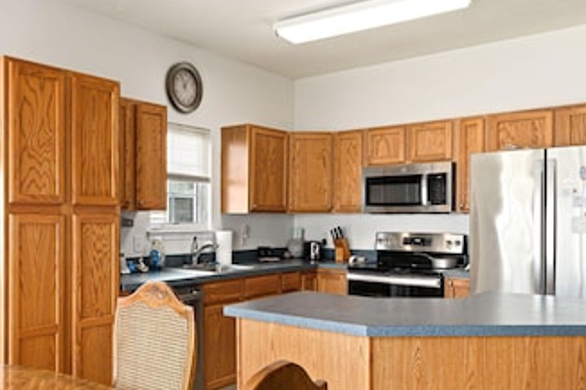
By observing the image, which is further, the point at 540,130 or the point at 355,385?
the point at 540,130

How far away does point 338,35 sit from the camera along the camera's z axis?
4657 millimetres

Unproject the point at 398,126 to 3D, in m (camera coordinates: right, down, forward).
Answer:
(0.87, -0.58, 5.52)

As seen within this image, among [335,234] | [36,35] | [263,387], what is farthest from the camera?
[335,234]

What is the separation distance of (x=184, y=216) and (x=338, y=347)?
9.57 ft

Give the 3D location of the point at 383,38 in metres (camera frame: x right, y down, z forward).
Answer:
(0.68, -1.23, 5.08)

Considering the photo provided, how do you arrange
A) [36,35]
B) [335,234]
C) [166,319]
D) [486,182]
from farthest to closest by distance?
[335,234] > [486,182] > [36,35] > [166,319]

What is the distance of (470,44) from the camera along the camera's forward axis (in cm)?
541

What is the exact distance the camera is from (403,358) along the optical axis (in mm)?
2374

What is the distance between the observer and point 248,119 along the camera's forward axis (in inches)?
225

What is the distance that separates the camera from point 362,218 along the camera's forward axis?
5954 millimetres

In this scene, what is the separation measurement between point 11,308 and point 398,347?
6.23 ft

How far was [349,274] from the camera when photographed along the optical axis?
5.14 m

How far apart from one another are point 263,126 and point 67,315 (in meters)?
2.98

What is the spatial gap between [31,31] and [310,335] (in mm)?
2690

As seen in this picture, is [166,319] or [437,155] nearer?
[166,319]

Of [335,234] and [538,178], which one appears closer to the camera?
[538,178]

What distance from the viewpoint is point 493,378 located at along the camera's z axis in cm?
241

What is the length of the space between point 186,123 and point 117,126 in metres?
1.46

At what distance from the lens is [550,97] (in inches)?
203

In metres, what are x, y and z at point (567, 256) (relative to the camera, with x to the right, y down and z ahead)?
(1.72, 0.41, 4.26)

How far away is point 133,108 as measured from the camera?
13.5ft

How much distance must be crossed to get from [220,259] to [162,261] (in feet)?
2.04
